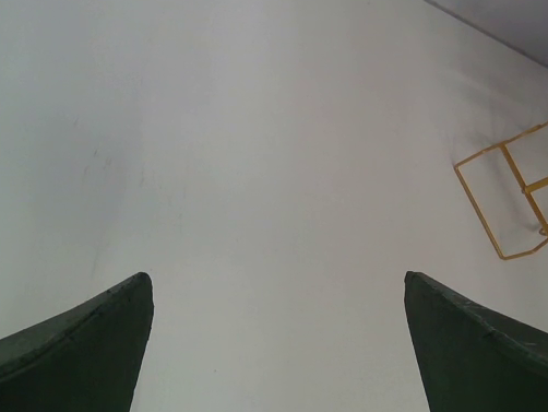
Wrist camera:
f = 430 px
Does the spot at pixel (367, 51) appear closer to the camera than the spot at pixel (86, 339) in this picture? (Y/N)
N
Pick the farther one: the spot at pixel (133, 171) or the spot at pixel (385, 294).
The spot at pixel (385, 294)
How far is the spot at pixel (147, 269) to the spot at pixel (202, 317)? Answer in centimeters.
6.5 cm
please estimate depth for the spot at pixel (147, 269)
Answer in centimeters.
37.6 cm
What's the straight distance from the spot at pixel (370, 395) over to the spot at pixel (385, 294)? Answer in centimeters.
11.1 cm
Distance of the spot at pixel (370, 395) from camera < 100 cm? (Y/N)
Y
